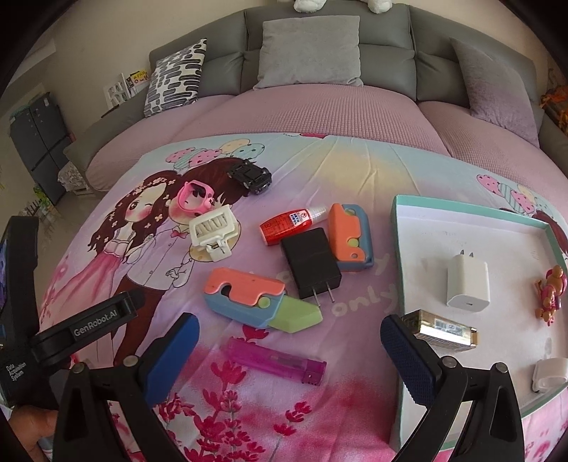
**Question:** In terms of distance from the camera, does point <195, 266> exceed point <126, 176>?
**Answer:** No.

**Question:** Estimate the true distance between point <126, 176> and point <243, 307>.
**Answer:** 18.7 in.

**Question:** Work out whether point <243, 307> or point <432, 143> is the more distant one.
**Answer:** Point <432, 143>.

